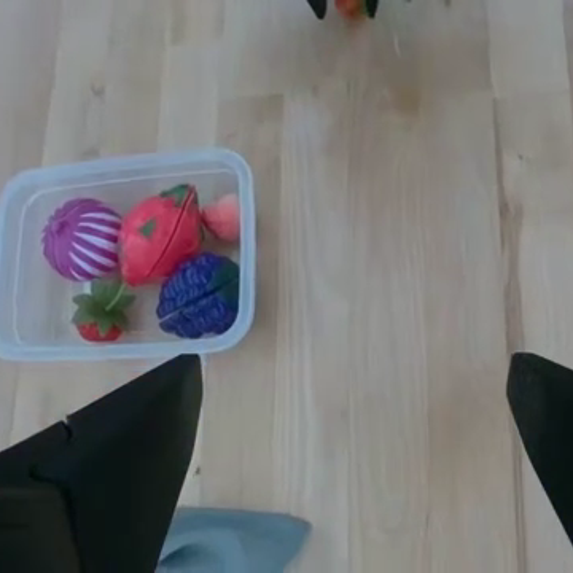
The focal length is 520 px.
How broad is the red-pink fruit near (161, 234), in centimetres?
About 5.2 centimetres

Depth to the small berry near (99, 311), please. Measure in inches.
About 12.7 inches

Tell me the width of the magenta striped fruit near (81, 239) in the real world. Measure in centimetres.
About 4.8 centimetres

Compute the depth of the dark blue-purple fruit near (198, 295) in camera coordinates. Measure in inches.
About 11.7 inches

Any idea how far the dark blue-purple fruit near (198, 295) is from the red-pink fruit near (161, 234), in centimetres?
About 4.6 centimetres

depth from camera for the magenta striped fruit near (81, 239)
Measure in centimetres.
About 32.5 centimetres

